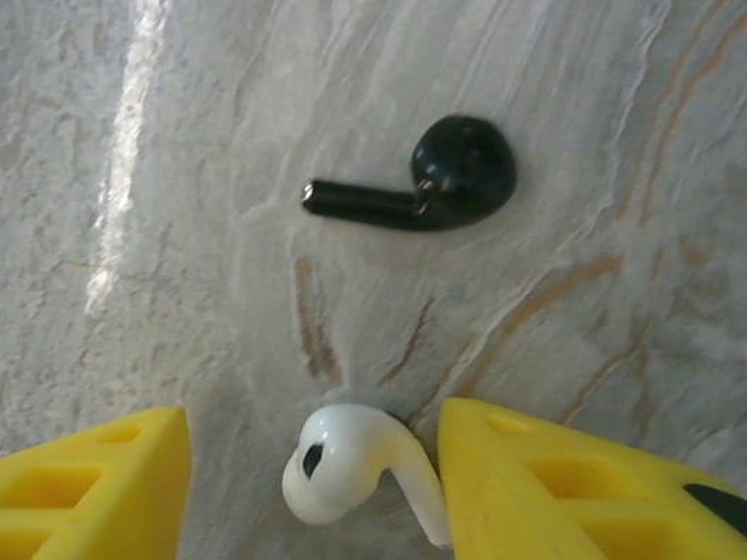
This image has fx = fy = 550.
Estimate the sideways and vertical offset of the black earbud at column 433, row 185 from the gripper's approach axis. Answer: right by 1.8cm and up by 4.2cm
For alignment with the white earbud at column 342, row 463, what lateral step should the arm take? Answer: right by 0.4cm
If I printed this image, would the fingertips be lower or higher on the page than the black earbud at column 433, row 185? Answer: lower
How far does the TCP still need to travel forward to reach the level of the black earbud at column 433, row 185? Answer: 0.6cm
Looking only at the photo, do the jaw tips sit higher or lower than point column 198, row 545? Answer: higher
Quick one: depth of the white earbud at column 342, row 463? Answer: 8.3cm
